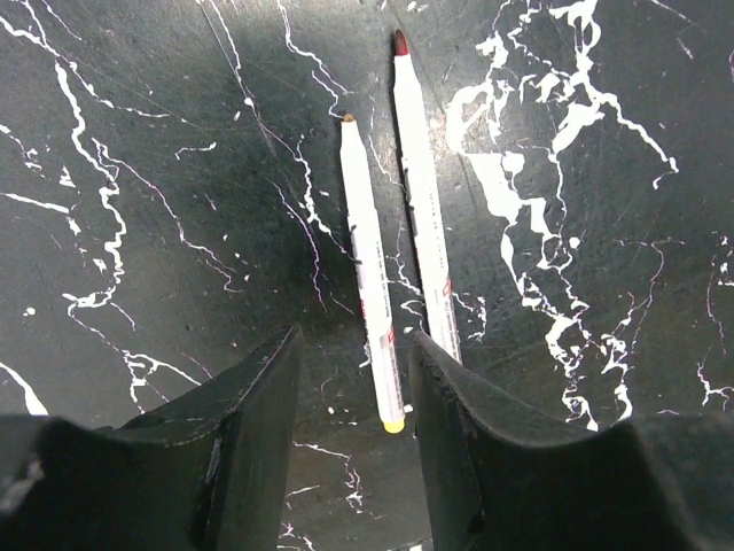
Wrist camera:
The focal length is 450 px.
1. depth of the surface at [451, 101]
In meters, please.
0.141
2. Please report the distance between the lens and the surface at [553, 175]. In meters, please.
0.157
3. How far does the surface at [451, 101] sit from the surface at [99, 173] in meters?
0.111
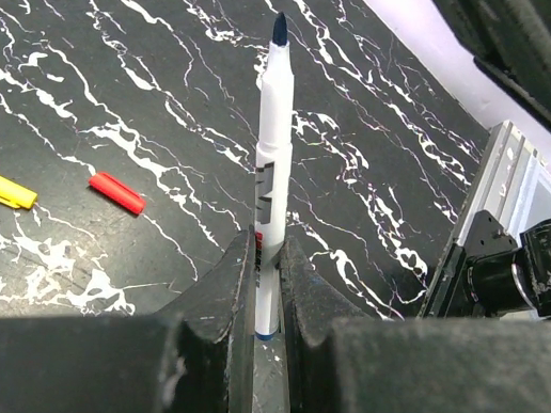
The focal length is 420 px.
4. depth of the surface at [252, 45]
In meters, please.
0.427
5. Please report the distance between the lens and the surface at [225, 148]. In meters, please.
0.369
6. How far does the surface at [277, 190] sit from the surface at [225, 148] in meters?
0.258
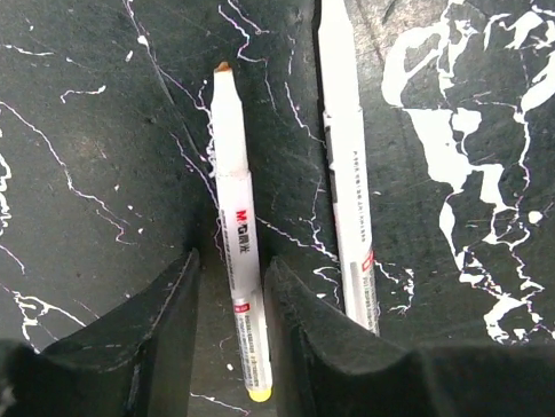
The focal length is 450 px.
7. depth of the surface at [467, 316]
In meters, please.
0.169
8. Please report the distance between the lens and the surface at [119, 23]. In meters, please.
0.106
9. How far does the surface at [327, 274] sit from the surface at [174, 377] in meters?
0.076
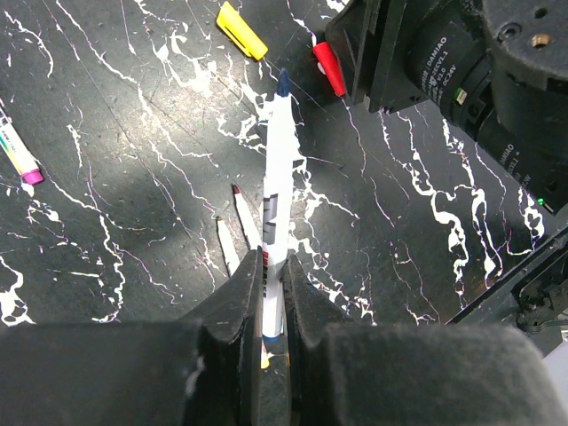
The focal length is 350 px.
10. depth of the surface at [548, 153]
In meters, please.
0.117
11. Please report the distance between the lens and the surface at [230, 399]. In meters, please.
0.063
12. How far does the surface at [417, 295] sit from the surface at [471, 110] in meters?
0.229
